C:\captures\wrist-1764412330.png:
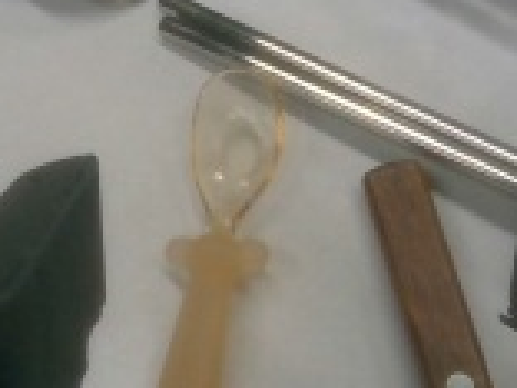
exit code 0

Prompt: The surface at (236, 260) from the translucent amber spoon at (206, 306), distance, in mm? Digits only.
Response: 14

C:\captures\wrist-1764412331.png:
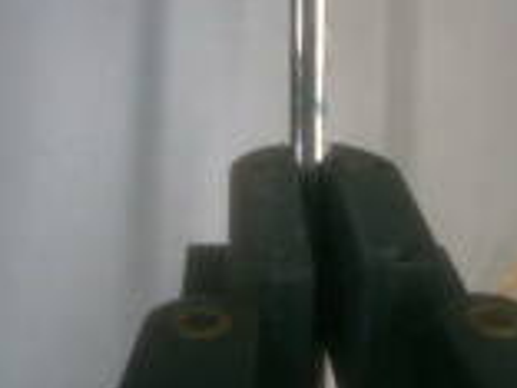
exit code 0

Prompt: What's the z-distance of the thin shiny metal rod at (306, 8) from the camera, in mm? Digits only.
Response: 101

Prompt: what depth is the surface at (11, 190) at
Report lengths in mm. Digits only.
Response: 157

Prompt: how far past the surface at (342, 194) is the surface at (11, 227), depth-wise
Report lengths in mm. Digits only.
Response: 67

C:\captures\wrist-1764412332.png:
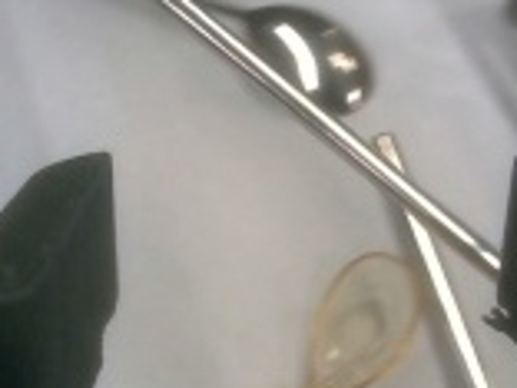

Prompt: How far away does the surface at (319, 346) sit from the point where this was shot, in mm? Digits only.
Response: 212

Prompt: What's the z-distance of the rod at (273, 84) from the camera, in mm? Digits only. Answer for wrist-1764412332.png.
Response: 243

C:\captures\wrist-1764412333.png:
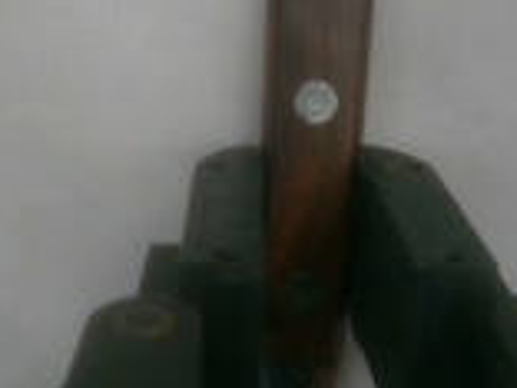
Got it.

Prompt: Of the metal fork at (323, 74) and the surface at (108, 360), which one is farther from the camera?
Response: metal fork at (323, 74)

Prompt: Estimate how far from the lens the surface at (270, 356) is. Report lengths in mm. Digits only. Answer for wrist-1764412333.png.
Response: 92

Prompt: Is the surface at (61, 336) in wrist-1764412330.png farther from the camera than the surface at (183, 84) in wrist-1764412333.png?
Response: nope

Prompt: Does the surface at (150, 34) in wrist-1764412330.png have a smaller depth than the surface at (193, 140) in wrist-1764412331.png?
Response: nope

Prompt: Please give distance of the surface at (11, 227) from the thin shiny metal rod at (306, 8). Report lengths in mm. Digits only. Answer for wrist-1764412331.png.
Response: 89

